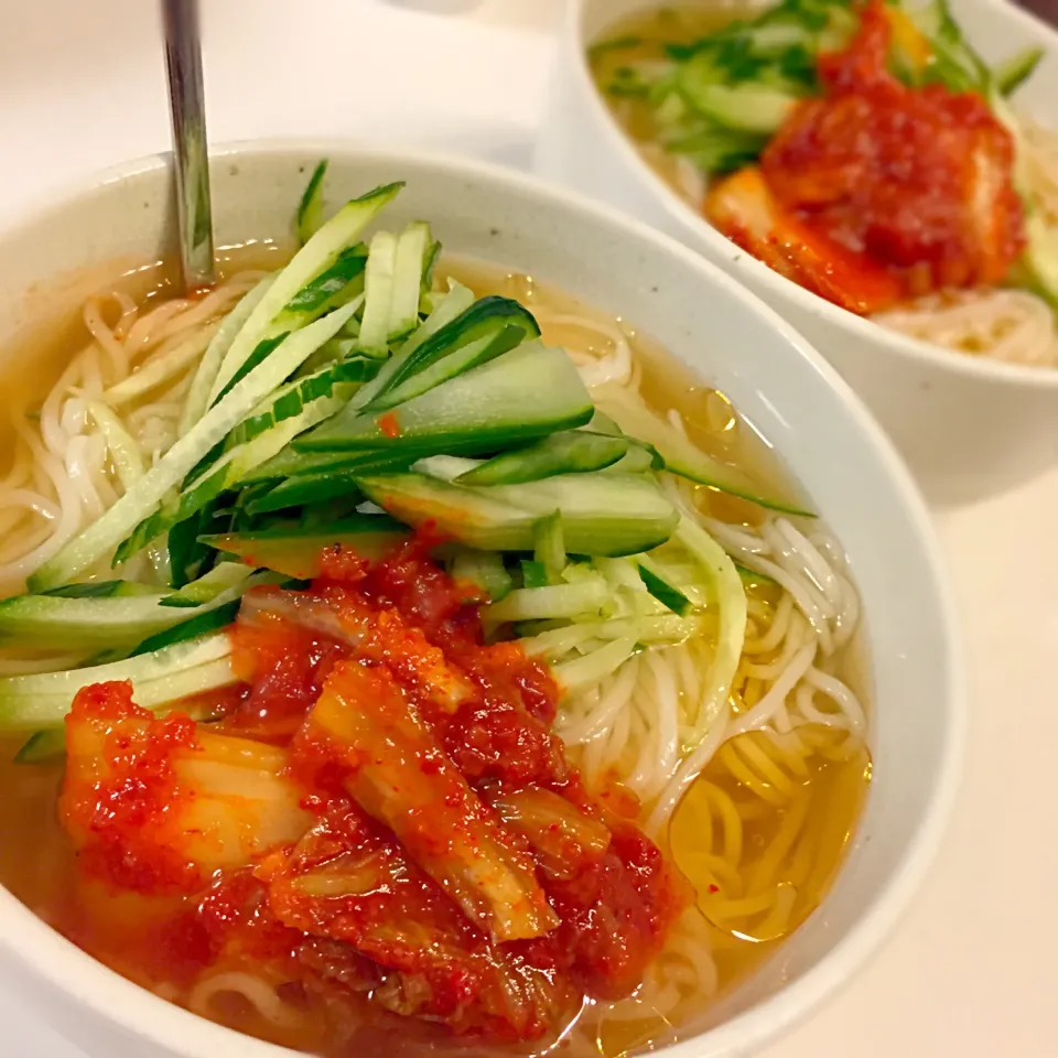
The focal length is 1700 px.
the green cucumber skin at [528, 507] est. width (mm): 10
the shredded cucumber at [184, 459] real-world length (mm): 65
